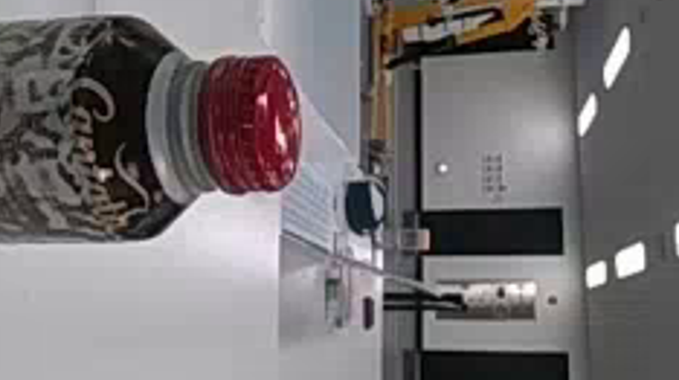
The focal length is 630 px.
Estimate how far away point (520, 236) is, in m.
7.70
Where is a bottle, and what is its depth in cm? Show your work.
Location: (10, 131)
Edges: (57, 19), (63, 240)
Size in pixels = √((63 − 57)² + (240 − 19)²) = 221 px
Real size ≈ 5.9 cm
Depth = focal length × real size / size in pixels = 630 × 5.9 / 221 = 16.8 cm
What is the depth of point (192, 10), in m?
0.30
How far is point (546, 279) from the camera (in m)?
7.64
